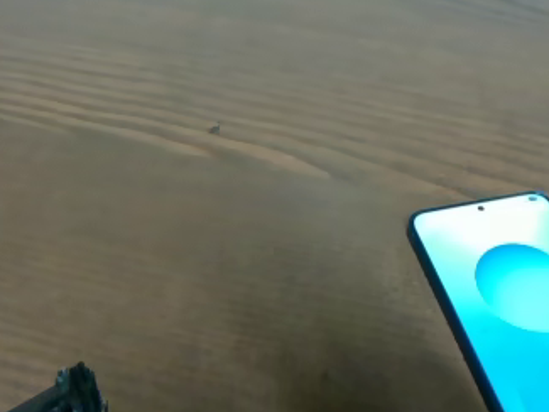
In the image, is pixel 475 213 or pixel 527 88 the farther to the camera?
pixel 527 88

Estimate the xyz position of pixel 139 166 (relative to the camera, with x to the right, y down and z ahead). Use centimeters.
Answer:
(-6.6, -2.0, 28.2)

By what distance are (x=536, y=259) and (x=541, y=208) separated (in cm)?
3.2

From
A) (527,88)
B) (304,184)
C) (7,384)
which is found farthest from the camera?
(527,88)

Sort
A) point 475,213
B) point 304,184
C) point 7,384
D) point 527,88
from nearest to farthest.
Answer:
point 7,384 → point 475,213 → point 304,184 → point 527,88

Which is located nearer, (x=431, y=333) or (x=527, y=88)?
(x=431, y=333)

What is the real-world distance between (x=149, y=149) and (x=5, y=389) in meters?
0.13

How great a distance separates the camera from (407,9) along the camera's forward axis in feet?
1.32

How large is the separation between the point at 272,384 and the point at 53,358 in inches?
3.22

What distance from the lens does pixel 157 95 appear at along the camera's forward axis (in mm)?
323

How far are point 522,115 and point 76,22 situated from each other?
29.1cm

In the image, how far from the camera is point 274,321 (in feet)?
0.72

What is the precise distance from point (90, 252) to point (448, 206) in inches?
6.49

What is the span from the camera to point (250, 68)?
13.56 inches

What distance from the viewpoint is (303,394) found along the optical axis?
0.655 ft

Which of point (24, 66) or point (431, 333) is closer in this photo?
point (431, 333)

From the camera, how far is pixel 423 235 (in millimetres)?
242

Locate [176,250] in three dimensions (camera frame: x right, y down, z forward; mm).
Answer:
(-42, 20, 246)

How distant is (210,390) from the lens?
201 mm

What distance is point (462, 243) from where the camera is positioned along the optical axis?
0.781ft

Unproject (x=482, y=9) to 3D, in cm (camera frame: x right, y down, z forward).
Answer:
(15.9, -15.0, 40.8)

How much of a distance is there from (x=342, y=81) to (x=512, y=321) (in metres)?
0.18

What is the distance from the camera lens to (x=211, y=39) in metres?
0.37
